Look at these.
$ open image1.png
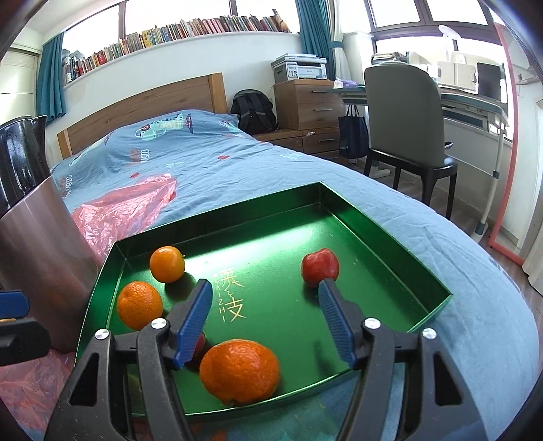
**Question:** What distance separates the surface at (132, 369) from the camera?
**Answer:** 11.5 cm

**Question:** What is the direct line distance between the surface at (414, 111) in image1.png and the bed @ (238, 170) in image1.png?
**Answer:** 75.1 cm

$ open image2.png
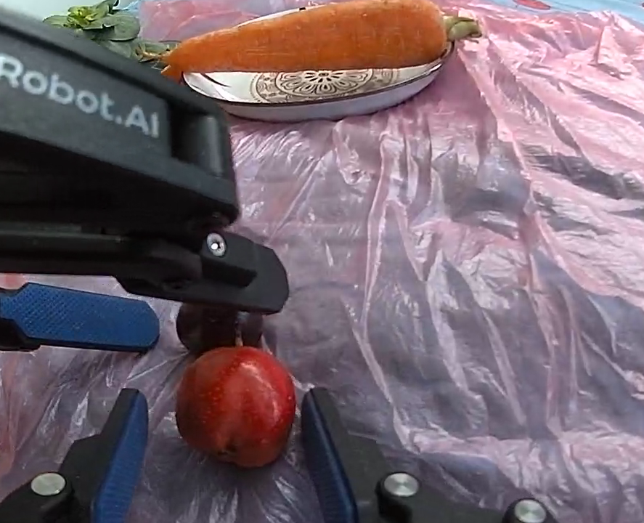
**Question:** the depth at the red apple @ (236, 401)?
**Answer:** 10.4 cm

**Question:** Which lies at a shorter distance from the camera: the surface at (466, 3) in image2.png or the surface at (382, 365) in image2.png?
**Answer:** the surface at (382, 365) in image2.png

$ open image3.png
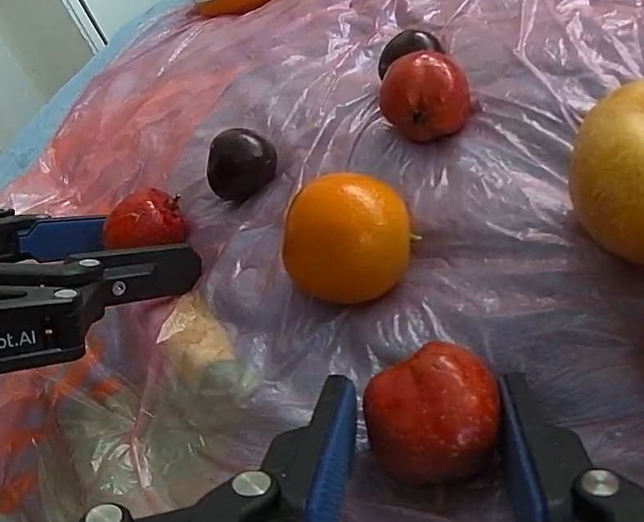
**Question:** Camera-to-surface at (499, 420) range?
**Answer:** 9.7 cm

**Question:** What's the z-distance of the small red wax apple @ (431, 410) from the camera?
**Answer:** 9.6 cm

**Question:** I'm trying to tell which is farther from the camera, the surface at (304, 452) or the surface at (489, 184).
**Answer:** the surface at (489, 184)

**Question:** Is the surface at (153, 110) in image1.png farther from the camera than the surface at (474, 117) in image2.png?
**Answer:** yes

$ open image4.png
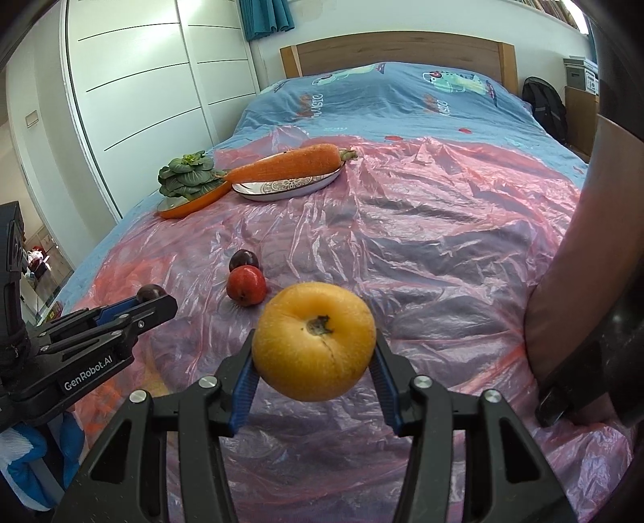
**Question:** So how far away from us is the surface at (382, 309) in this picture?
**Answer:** 16.5 cm

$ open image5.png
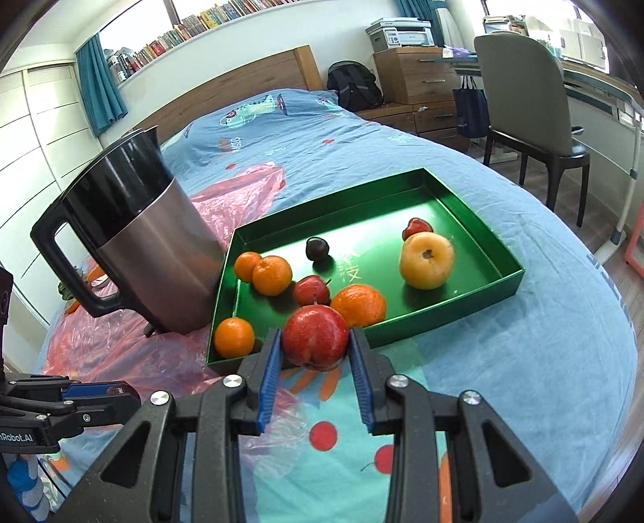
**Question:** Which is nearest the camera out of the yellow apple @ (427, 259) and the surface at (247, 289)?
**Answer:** the yellow apple @ (427, 259)

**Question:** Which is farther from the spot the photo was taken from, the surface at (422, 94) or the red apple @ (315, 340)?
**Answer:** the surface at (422, 94)

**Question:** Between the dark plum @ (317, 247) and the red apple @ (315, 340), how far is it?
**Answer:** 18.3 cm

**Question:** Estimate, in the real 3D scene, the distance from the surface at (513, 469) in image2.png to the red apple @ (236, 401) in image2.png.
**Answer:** 7.4 cm

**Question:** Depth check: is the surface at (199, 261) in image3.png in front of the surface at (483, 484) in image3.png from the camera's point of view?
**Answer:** no

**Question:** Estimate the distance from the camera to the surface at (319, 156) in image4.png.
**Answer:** 34.0 cm

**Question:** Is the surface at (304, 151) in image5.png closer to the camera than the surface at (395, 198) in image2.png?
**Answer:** no

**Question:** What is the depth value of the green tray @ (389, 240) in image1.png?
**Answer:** 16.6 cm

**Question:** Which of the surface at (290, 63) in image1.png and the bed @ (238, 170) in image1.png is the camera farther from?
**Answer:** the surface at (290, 63) in image1.png

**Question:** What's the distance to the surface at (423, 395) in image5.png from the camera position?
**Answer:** 6.8 cm

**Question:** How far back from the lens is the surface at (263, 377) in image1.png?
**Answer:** 8.7 cm

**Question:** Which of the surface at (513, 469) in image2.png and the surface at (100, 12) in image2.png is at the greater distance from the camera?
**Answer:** the surface at (100, 12) in image2.png

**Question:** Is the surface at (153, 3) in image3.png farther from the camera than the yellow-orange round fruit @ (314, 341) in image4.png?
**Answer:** yes

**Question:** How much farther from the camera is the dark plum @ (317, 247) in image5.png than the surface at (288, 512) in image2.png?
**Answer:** 17.6 cm

